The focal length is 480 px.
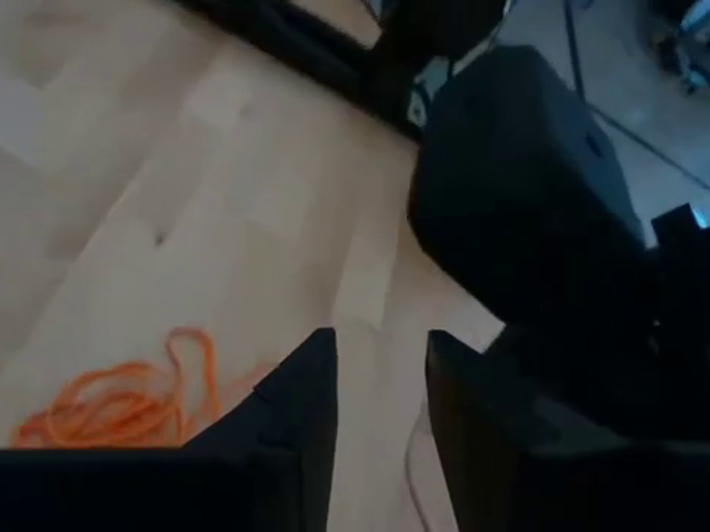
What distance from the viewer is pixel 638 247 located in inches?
4.31

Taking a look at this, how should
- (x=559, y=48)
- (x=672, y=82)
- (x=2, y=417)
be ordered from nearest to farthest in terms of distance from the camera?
1. (x=2, y=417)
2. (x=559, y=48)
3. (x=672, y=82)

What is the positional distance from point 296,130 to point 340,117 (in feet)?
0.196

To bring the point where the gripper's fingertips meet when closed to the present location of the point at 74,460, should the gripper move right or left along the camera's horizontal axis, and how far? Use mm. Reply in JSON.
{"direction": "left", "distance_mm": 26}

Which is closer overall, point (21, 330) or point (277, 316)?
point (21, 330)

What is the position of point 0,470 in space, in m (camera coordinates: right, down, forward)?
(-0.027, 0.016, 0.035)

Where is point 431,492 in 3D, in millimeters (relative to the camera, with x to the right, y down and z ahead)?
(53, 160, 340)

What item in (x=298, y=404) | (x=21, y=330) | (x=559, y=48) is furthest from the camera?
(x=559, y=48)

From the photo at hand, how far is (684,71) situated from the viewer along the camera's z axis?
3604 mm

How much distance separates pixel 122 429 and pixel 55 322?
0.246 ft

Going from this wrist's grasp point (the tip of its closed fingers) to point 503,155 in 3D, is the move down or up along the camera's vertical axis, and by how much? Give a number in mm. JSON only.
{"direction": "up", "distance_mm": 39}

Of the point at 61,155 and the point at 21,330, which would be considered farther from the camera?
the point at 61,155

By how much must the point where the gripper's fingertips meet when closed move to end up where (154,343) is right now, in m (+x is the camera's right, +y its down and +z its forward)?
(-0.131, 0.030, 0.184)

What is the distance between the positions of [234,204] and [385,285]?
140 mm

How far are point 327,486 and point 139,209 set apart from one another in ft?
0.962

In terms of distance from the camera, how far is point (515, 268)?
9.9cm

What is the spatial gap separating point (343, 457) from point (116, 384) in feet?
0.499

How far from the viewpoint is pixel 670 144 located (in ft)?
9.873

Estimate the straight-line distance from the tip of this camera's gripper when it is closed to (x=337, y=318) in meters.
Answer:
0.260

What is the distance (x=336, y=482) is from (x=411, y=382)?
0.099 metres

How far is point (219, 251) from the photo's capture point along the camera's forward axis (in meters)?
0.345

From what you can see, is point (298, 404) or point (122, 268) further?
point (122, 268)

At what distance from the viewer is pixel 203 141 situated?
0.382 m

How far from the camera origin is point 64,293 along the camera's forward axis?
281 mm

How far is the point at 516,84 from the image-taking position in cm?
10.0

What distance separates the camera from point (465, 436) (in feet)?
0.258

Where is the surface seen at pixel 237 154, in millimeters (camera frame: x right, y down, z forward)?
(-97, -92, 393)
